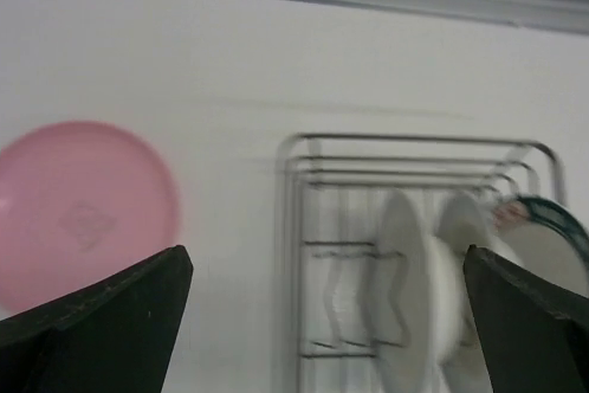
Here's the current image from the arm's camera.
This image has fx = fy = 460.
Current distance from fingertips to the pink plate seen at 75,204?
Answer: approximately 41.5cm
